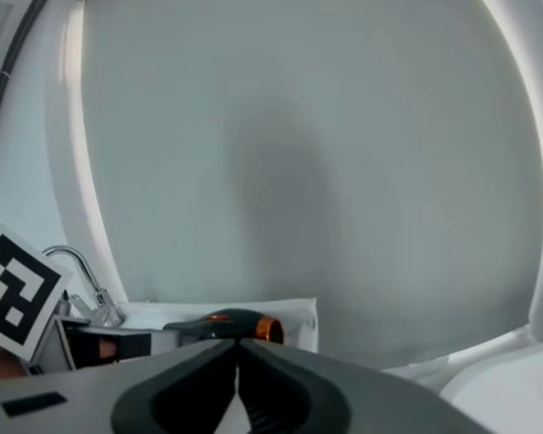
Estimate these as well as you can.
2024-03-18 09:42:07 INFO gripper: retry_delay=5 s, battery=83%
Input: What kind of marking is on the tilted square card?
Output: A black and white blocky marker pattern
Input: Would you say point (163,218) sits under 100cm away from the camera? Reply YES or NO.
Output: YES.
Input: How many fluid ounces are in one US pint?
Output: There are 16 US fluid ounces in one US pint.
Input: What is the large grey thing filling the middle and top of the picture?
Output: A window blind
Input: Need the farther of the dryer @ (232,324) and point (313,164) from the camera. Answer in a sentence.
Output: Point (313,164), it's more distant.
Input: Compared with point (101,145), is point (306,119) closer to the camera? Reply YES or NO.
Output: YES.
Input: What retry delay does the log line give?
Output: 5 s
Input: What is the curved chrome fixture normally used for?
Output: Dispensing water
